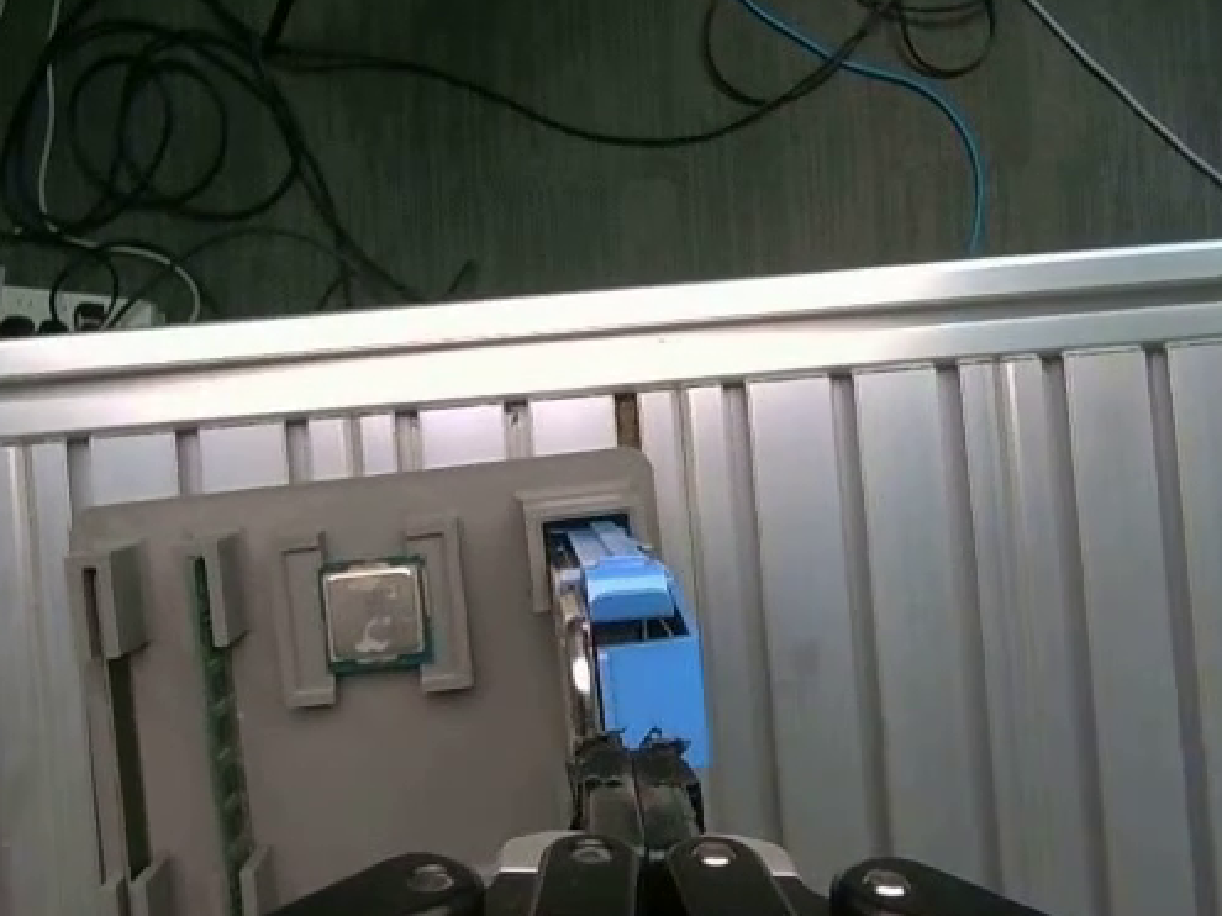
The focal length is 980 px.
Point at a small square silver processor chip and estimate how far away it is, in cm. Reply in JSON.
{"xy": [374, 601], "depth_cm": 33.1}
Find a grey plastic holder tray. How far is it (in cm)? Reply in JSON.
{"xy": [361, 769], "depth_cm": 34.1}
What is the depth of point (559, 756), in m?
0.34
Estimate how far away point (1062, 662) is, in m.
0.36
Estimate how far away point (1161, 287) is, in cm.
36.0
